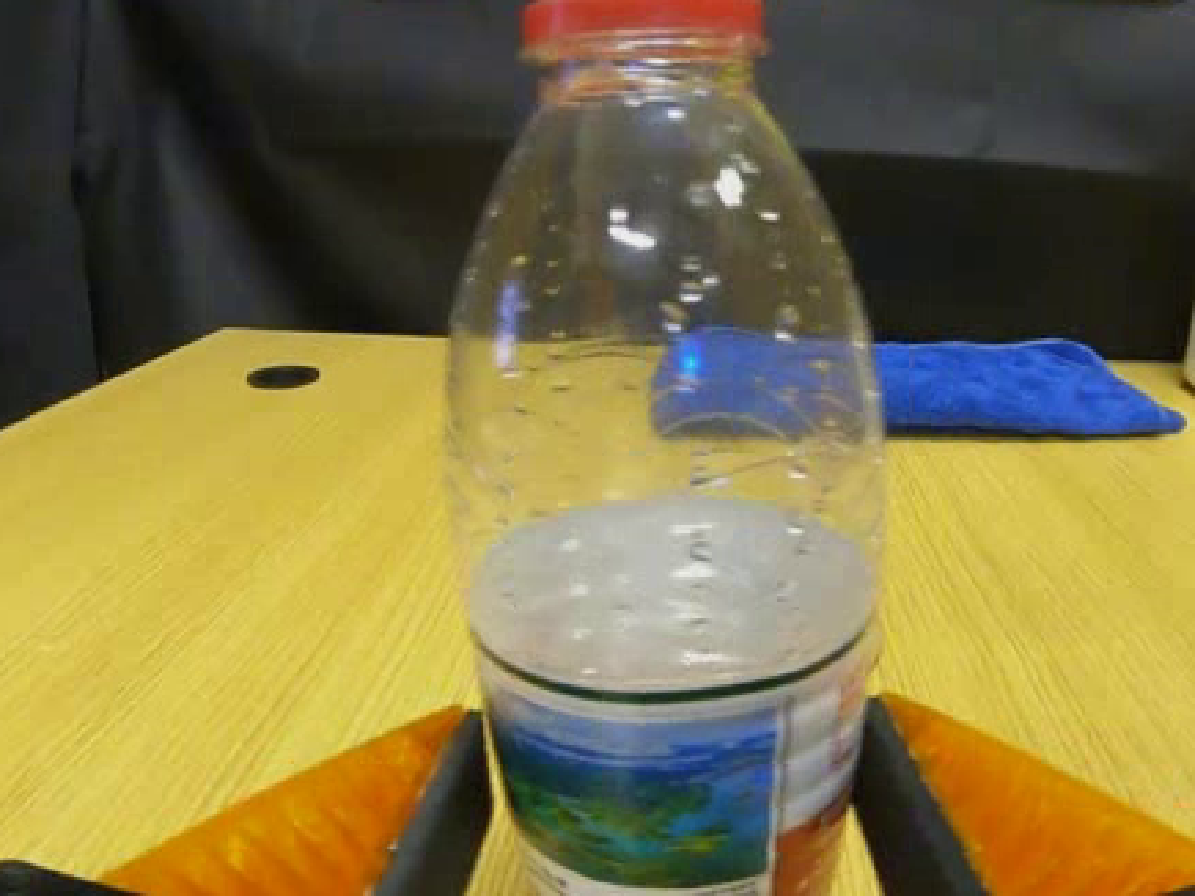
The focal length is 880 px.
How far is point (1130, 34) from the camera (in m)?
0.598
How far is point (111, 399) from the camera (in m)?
0.505
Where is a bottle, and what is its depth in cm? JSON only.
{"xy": [657, 336], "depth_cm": 10.0}
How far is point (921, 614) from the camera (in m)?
0.303
